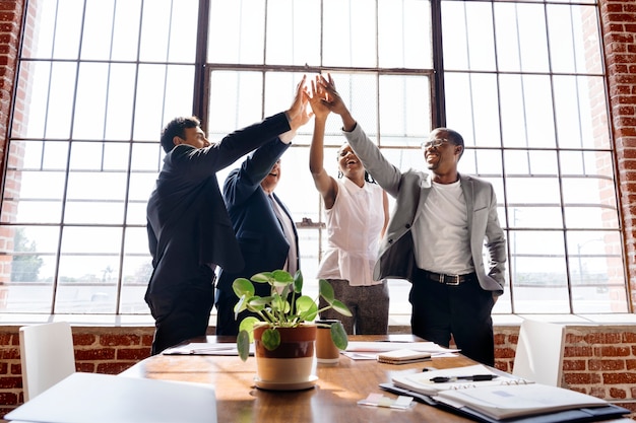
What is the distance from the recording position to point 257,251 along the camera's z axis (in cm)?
205

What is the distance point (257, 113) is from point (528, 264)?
201cm

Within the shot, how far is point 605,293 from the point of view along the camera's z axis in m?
3.06

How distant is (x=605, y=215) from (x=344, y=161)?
192cm

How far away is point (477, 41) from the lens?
3.34 metres

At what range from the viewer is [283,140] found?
6.88 ft

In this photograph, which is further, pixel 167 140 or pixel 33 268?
pixel 33 268

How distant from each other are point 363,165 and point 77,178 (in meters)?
1.88

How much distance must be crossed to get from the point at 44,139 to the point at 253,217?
1803mm

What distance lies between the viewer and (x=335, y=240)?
88.8 inches

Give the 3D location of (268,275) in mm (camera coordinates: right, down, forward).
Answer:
(-106, 138, 1017)

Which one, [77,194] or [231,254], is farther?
[77,194]

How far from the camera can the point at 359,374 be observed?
3.63 ft

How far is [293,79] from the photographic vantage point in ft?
10.4

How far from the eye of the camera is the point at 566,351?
2.71 meters

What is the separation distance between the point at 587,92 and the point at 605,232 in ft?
3.27

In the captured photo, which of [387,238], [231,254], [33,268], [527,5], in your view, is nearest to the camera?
[231,254]

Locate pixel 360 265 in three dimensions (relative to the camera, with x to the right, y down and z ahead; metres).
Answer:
(0.20, 0.25, 2.21)

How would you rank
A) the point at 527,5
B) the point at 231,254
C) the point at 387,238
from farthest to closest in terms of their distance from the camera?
the point at 527,5 → the point at 387,238 → the point at 231,254

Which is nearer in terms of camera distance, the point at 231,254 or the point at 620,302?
the point at 231,254

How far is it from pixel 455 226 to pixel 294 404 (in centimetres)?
159

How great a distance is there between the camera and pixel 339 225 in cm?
226

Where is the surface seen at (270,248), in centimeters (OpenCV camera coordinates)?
(-21, 16, 206)
